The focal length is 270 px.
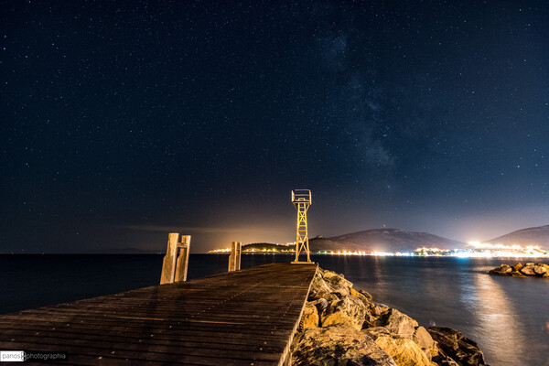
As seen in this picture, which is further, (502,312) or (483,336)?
(502,312)

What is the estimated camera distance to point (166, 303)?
18.9 feet

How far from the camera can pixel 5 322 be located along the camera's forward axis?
4.12 metres

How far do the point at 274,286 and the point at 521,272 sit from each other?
206ft

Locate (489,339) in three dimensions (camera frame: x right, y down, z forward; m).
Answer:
(11.52, 8.43, 14.75)

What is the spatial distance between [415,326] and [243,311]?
9.16 metres

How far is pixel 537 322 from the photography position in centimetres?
1842

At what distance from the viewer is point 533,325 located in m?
17.7

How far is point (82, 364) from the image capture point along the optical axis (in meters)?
2.78

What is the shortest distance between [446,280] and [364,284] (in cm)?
1631

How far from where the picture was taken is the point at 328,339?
15.0 feet

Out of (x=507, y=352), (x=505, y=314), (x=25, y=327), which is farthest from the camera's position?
(x=505, y=314)

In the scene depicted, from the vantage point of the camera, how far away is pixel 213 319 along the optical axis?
4.42m

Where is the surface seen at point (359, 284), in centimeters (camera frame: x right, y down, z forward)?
(1209, 1444, 3922)

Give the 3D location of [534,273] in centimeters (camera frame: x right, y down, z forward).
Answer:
(4537, 1571, 4788)

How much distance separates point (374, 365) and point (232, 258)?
13956 mm

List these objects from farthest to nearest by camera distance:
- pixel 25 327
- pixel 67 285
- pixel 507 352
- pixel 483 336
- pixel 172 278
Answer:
pixel 67 285 > pixel 483 336 > pixel 507 352 > pixel 172 278 > pixel 25 327

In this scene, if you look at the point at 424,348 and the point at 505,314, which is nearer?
the point at 424,348

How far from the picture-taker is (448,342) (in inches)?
416

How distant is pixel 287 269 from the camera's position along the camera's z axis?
16953 millimetres

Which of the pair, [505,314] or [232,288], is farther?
[505,314]

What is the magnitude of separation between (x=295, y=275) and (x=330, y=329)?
7527 mm

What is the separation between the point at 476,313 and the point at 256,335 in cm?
2501
